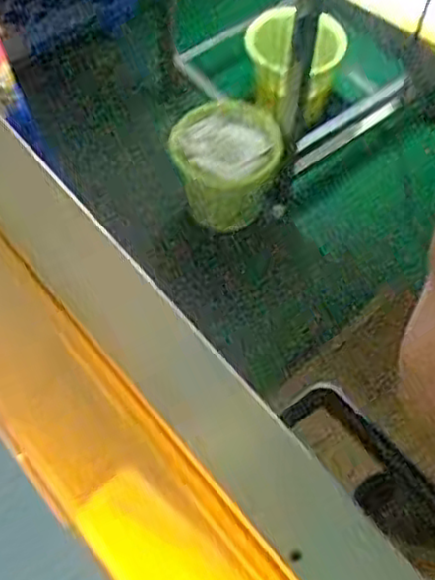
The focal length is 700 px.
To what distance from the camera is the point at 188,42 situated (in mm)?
2092

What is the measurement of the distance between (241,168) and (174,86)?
1.788ft

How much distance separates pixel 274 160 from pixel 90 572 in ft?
4.600

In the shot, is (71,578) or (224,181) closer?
(71,578)

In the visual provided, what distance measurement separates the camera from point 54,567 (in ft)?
1.734

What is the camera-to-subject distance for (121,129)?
7.619 feet

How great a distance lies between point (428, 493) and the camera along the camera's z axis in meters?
0.532

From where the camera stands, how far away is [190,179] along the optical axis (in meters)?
1.779

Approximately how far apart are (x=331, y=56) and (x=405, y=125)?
338 mm

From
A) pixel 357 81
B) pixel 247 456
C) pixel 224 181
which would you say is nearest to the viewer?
pixel 247 456

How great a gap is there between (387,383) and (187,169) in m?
1.285

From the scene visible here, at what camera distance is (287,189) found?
1.924 metres

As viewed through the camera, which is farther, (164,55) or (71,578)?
(164,55)

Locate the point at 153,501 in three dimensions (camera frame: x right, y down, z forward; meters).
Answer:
(-0.066, 0.219, 0.718)

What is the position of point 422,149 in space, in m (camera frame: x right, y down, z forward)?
(0.597, -0.406, 2.049)

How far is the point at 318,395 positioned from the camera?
58.9cm

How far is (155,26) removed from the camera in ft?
7.082

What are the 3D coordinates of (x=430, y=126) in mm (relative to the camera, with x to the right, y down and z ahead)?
(625, -475, 2069)

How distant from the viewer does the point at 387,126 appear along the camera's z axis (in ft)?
6.573

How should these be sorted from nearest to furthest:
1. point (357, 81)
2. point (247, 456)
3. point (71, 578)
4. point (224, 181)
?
point (71, 578) → point (247, 456) → point (224, 181) → point (357, 81)

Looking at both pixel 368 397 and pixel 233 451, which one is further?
pixel 233 451

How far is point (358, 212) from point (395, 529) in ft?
4.929

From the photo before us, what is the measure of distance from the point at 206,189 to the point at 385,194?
54.3 centimetres
